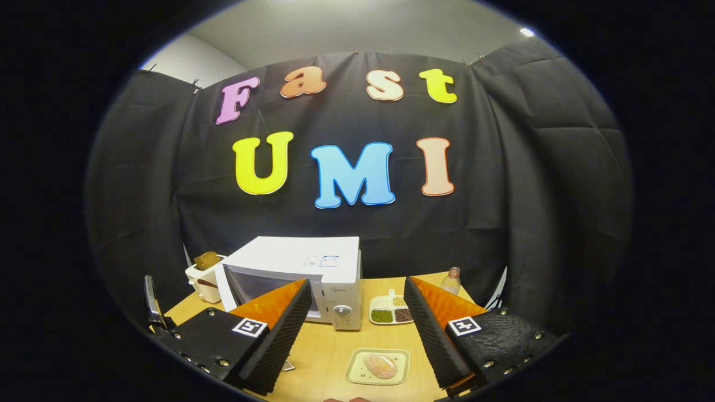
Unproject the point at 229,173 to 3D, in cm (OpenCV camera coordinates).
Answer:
(-59.8, -14.7, 70.4)

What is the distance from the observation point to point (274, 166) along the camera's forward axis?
0.724 metres

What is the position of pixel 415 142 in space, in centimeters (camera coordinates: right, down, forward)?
(24.9, -28.3, 72.3)

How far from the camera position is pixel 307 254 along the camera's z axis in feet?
1.626

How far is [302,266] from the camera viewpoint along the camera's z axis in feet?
1.364

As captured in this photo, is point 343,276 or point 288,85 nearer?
point 343,276

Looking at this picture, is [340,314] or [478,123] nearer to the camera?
[340,314]

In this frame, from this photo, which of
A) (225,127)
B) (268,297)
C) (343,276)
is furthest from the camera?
(225,127)

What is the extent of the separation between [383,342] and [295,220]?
0.633 metres

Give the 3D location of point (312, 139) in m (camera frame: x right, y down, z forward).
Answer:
(-0.190, -0.297, 0.724)

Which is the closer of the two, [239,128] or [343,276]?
[343,276]

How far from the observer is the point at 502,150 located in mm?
614

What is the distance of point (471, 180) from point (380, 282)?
0.649 meters

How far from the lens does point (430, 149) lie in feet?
2.378

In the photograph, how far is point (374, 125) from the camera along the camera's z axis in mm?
718

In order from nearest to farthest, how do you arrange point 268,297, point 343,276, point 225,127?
point 268,297, point 343,276, point 225,127

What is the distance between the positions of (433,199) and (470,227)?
25.2 cm

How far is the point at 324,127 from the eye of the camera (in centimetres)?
71.8

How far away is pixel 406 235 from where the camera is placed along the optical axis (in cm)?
77.2

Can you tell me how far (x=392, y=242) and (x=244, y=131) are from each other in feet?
2.942

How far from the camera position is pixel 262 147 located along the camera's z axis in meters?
0.716

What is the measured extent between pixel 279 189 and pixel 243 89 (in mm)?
674

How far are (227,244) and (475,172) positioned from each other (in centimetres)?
127.1
